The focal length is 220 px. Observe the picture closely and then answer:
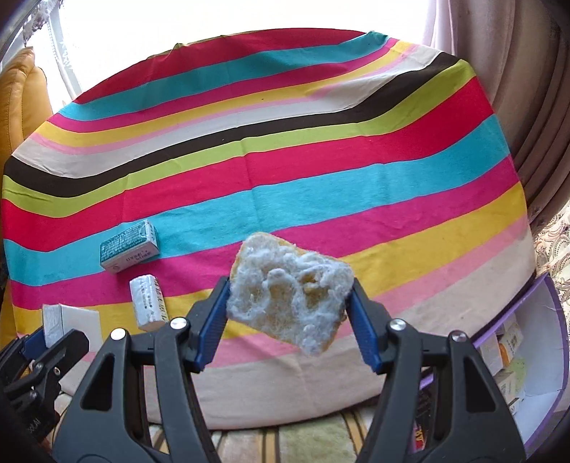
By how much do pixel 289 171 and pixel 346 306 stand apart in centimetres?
19.2

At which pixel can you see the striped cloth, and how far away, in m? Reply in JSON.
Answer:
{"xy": [322, 185], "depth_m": 0.243}

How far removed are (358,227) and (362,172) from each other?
0.270 feet

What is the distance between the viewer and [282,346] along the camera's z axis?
0.15 m

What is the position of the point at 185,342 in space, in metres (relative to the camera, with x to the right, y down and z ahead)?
(-0.038, 0.042, 0.070)

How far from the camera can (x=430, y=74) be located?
0.768 feet

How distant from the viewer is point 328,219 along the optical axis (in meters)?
0.22

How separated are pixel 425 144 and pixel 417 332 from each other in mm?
313

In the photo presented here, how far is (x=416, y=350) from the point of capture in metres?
0.06

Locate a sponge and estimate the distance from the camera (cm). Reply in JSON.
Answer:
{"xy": [290, 297], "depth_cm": 9.9}

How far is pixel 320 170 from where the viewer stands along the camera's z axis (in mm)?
256

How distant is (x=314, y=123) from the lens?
322 millimetres

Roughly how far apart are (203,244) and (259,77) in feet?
1.28

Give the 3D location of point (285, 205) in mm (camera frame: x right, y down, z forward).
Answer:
(0, -27, 228)

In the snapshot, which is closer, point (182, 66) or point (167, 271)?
point (167, 271)

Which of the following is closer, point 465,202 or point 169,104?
point 465,202

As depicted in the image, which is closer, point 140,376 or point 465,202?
point 140,376

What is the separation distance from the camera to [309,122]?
1.063 feet

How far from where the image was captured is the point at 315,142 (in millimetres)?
290
